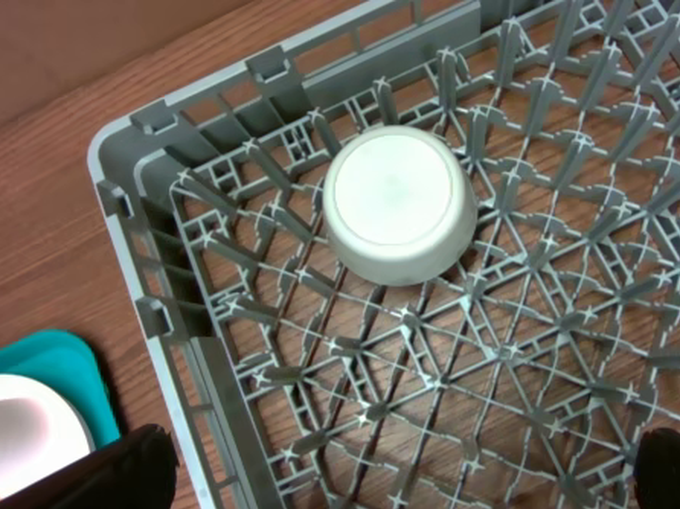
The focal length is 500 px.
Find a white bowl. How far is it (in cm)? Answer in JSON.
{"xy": [400, 200], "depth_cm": 33.4}
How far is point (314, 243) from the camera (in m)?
0.43
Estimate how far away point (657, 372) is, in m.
0.38
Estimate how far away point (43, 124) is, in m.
0.49
